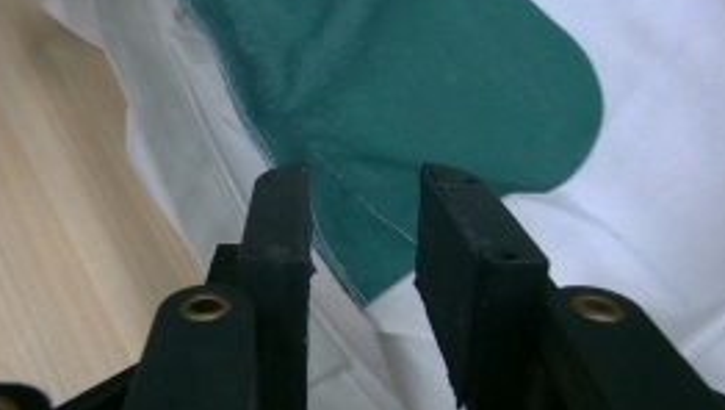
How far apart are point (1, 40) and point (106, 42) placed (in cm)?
8.6

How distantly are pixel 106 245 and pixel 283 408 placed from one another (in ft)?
0.56

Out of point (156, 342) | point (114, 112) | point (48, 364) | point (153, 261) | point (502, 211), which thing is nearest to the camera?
point (156, 342)

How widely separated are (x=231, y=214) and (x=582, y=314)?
14.9cm

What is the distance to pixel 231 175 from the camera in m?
0.22

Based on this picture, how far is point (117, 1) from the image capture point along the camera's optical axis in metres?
0.23

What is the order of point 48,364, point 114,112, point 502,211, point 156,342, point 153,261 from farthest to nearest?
point 114,112, point 153,261, point 48,364, point 502,211, point 156,342

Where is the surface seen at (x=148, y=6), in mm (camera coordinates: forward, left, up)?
(235, 88, 81)

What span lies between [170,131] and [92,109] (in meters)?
0.06

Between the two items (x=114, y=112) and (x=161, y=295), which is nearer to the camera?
(x=161, y=295)

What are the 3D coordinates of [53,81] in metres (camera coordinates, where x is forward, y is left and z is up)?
(0.254, 0.137, 0.055)

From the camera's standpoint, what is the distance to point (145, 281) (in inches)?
8.64

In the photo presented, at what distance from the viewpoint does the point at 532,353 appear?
7.9 centimetres

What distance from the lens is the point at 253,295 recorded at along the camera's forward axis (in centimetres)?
7.5

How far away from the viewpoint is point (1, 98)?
24.7 cm

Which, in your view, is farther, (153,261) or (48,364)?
(153,261)

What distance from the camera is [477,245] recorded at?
79 millimetres

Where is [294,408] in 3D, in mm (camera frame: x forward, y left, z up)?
(79, 9, -26)

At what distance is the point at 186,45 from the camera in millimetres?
236

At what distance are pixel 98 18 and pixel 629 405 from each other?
0.22 meters

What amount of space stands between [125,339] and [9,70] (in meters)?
0.14

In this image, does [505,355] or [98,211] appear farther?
[98,211]

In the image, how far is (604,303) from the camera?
0.07 meters
